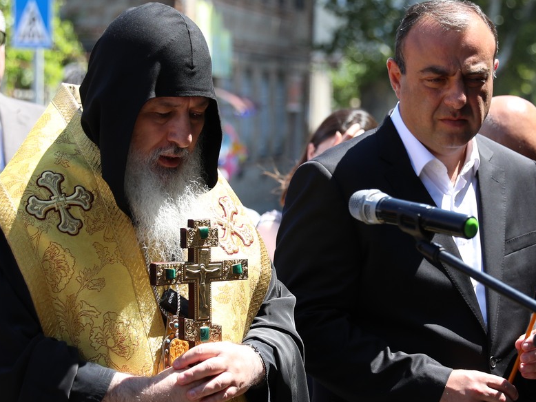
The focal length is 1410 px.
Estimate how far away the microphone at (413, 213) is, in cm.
287.1
